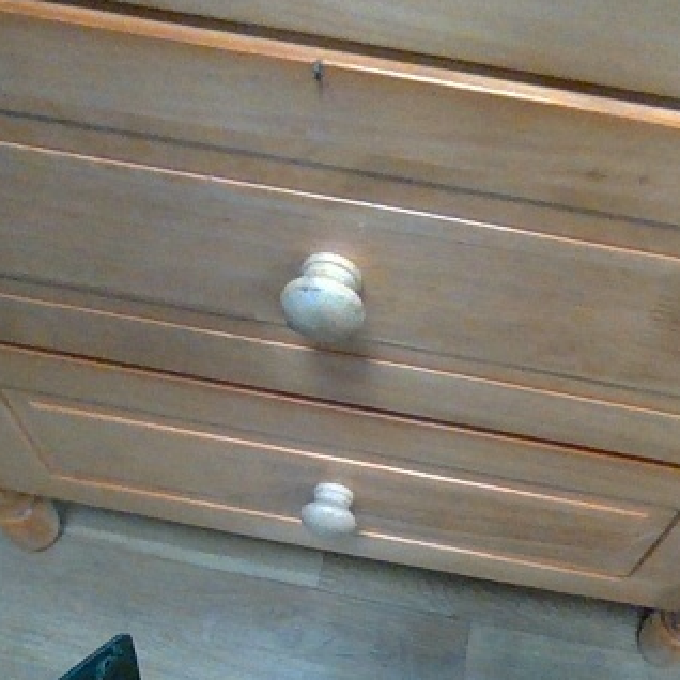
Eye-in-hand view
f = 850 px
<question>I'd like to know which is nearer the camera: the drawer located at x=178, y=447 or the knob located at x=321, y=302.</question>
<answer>knob</answer>
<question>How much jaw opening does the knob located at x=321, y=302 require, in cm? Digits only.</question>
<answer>2</answer>
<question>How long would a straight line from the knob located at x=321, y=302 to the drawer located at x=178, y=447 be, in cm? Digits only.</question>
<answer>16</answer>
